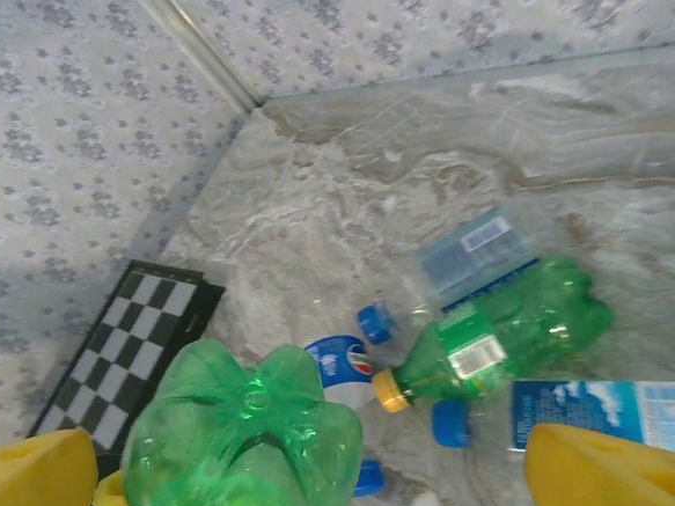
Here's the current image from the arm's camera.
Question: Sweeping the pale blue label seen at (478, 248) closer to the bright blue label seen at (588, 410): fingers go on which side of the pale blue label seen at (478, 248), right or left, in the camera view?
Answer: left

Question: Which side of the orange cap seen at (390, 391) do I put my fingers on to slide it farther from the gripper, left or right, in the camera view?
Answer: left

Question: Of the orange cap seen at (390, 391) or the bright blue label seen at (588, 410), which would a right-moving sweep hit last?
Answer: the bright blue label

